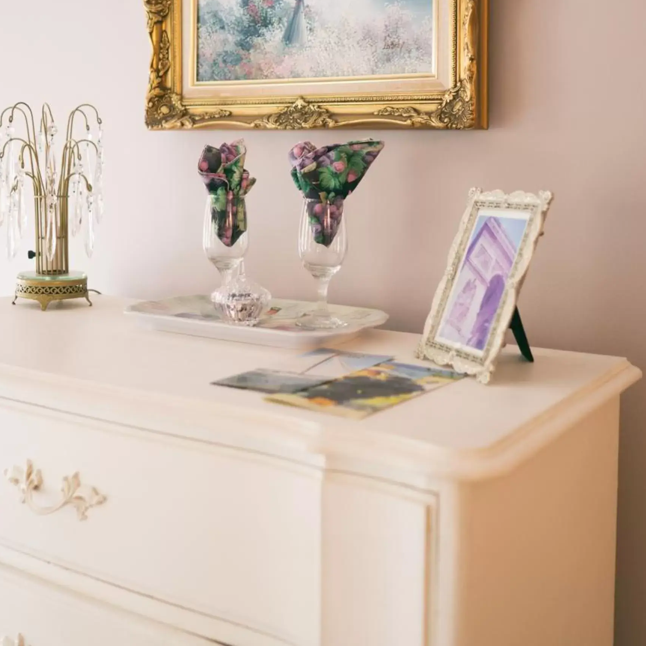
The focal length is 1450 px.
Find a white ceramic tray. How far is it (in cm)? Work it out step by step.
Pixel: (261, 333)
Edge pixels: (126, 312), (379, 326)
Size in the image = √((379 - 126)² + (326 - 312)²) = 253 px
Actual size ≈ 35.6 cm
Depth = focal length × actual size / size in the image = 1450 × 35.6 / 253 = 204.0 cm
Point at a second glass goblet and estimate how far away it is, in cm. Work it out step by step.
Pixel: (321, 258)
Edge pixels: (321, 203), (321, 329)
Size in the image = 329 - 203 = 126 px
Actual size ≈ 17.6 cm
Depth = focal length × actual size / size in the image = 1450 × 17.6 / 126 = 202.5 cm
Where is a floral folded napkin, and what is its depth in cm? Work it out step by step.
Pixel: (226, 189)
Edge pixels: (222, 145), (232, 244)
Size in the image = √((232 - 222)² + (244 - 145)²) = 100 px
Actual size ≈ 14.2 cm
Depth = focal length × actual size / size in the image = 1450 × 14.2 / 100 = 205.9 cm
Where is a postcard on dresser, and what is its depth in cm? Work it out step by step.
Pixel: (369, 389)
Edge pixels: (267, 401), (462, 373)
Size in the image = √((462 - 267)² + (401 - 373)²) = 197 px
Actual size ≈ 23.2 cm
Depth = focal length × actual size / size in the image = 1450 × 23.2 / 197 = 170.8 cm
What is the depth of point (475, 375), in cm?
176.3
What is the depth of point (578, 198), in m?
1.998
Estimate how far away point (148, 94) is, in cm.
237.6
